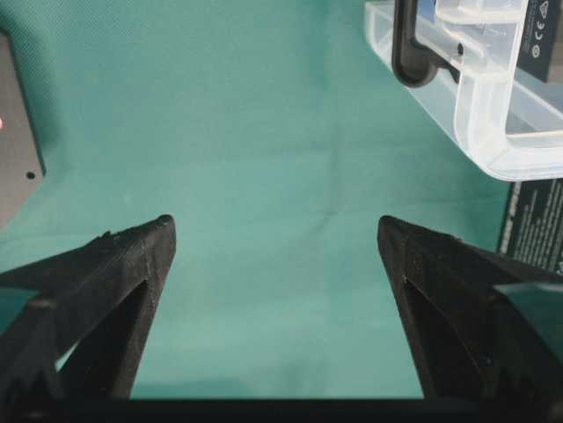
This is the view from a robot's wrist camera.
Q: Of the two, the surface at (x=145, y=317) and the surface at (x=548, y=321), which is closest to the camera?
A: surface at (x=548, y=321)
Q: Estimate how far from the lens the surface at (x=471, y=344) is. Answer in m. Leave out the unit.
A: 0.100
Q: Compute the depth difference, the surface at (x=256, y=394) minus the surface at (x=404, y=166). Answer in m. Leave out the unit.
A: 0.094
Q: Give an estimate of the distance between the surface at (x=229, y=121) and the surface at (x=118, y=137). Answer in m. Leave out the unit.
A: 0.070
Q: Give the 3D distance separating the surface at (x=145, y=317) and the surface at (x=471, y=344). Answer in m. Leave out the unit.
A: 0.079
